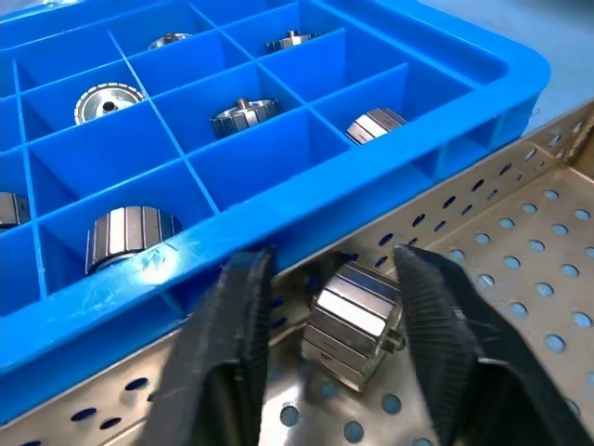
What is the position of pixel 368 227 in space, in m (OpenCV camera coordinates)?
(0.024, 0.001, 0.113)

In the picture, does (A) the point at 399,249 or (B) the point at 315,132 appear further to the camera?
(B) the point at 315,132

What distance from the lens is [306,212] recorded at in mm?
94

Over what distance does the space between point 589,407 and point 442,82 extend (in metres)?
0.123

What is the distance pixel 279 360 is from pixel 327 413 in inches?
0.92

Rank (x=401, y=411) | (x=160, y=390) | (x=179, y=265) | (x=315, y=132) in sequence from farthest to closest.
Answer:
(x=315, y=132) > (x=401, y=411) > (x=179, y=265) > (x=160, y=390)

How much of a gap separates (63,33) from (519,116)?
0.245 metres

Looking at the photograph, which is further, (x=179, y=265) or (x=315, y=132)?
(x=315, y=132)

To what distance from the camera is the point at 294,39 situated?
202mm

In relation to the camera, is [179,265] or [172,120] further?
[172,120]

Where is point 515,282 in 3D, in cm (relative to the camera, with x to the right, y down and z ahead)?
(8.6, 2.2, 13.8)

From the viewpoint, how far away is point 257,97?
0.601ft

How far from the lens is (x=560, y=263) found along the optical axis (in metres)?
0.142

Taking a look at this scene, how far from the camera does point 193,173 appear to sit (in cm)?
12.7

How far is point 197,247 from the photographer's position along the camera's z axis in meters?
0.090

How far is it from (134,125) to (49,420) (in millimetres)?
117

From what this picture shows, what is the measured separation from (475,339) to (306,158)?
0.110 meters

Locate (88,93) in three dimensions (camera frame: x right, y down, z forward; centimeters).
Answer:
(-9.9, -6.4, 17.7)

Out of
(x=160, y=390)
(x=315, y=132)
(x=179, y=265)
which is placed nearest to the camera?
(x=160, y=390)

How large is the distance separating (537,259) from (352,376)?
0.093m

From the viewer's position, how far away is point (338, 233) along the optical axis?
11.1 cm

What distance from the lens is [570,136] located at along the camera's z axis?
151mm

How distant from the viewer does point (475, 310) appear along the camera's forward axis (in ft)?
0.228
